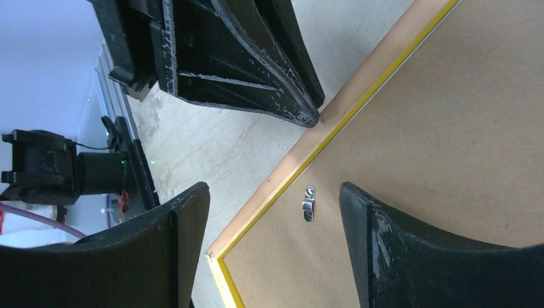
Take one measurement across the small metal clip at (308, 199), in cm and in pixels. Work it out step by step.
Physical size: about 2.4 cm
Edge pixels: (307, 220), (309, 186)
Size in pixels = sqrt((309 - 307)^2 + (220 - 186)^2) = 34 px
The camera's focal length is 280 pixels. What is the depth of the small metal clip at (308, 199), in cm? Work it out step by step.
Depth = focal length * physical size / size in pixels = 280 * 2.4 / 34 = 19.8 cm
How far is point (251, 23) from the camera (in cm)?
10.8
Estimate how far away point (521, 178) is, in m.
0.118
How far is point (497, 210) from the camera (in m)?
0.123
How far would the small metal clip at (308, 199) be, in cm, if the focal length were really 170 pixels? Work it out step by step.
Depth = focal length * physical size / size in pixels = 170 * 2.4 / 34 = 12.0 cm
